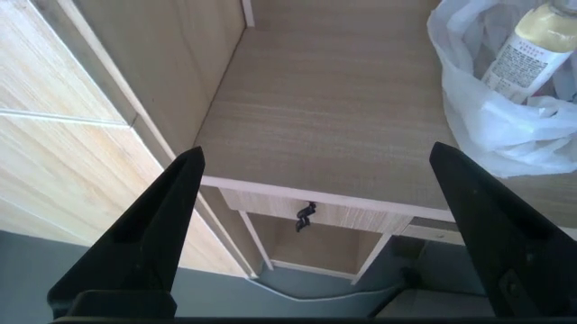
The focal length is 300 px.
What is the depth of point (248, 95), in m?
0.458
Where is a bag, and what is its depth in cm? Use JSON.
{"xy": [517, 138], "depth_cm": 31.7}
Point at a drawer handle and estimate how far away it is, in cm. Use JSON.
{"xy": [309, 210], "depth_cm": 40.5}
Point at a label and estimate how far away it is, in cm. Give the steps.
Position in the image: (526, 64)
Opposite edges: (501, 50), (546, 80)
Size in pixels = √((546 − 501)² + (80 − 50)²) = 54 px
Physical size ≈ 5.9 cm
Depth = focal length × physical size ÷ size in pixels = 300 × 5.9 ÷ 54 = 32.8 cm
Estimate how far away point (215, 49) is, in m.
0.441
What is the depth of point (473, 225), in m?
0.102
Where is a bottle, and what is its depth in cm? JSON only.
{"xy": [537, 48], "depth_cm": 31.3}
